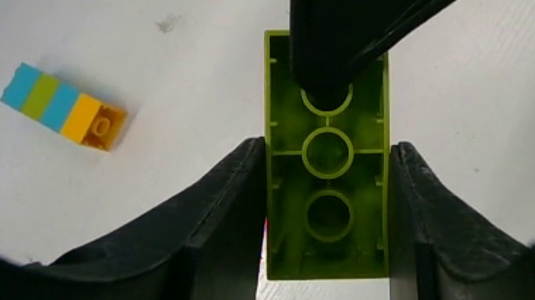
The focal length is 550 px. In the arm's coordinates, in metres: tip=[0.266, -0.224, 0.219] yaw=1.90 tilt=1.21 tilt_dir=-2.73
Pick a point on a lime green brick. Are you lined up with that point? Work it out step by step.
Lime green brick: pixel (328, 145)
Spot straight below the gripper: (322, 154)
Gap right in the picture ≈ 0.004 m
Gap up in the picture ≈ 0.000 m
Picture right, in the arm's axes = (cos(yaw), sin(yaw)) = (cos(1.90), sin(1.90)) = (-0.323, 0.946)
Picture up, in the arm's axes = (-sin(yaw), cos(yaw)) = (-0.946, -0.323)
Move = gap right · picture right + gap up · picture up = 0.004 · (-0.323, 0.946) + 0.000 · (-0.946, -0.323) = (-0.001, 0.004) m
Goal = tip + move = (0.266, -0.224) + (-0.001, 0.004) = (0.265, -0.220) m
Length of the move = √((-0.001)² + 0.004²) = 0.004 m
Lined up (within 0.02 m)? 0.004 < 0.02, so yes
